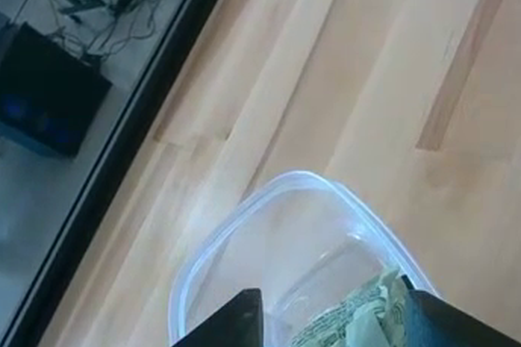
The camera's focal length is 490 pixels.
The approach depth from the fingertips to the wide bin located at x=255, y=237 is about 14.4cm.
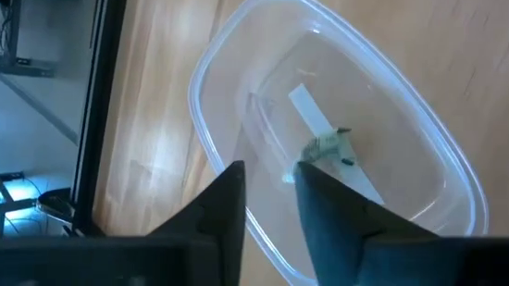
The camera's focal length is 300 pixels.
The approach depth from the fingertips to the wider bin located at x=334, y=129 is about 6.2cm.
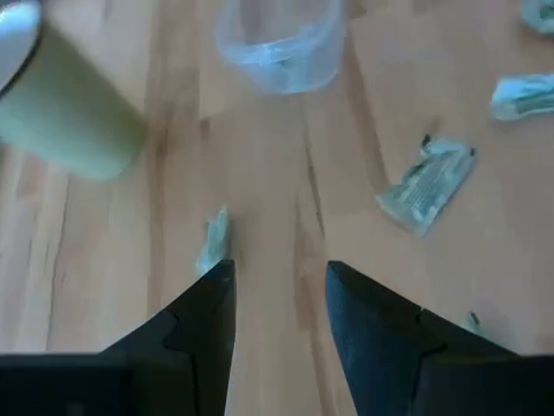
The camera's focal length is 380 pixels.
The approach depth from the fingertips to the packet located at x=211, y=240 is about 13.4cm.
